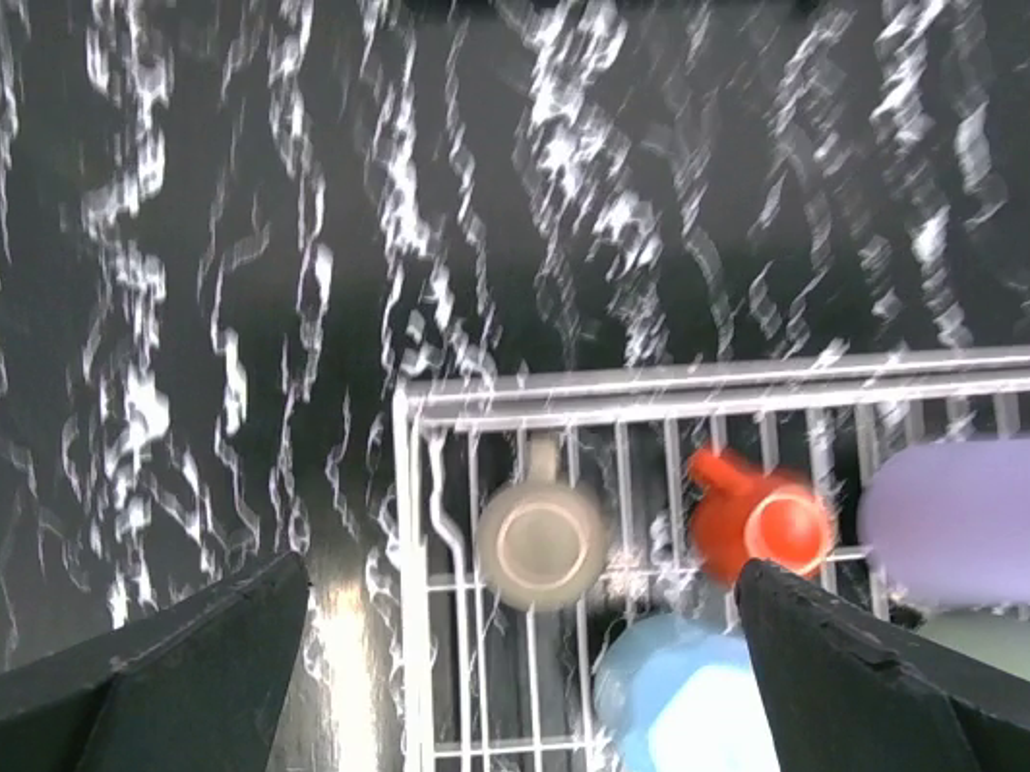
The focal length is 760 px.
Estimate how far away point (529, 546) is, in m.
0.34
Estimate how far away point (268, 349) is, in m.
0.44
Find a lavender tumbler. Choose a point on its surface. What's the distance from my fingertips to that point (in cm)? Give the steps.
Where the fingertips would meet: pixel (525, 569), depth ~ 14.9 cm
Lavender tumbler: pixel (990, 521), depth ~ 30.4 cm
Ahead = object depth - fingertip depth = 30.4 - 14.9 = 15.5 cm
Right of the fingertips ~ 18.7 cm
Down from the fingertips ~ 0.1 cm
Total distance = sqrt(ahead**2 + right**2 + down**2) = sqrt(15.5**2 + 18.7**2 + 0.1**2) = 24.3 cm
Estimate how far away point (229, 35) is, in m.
0.46
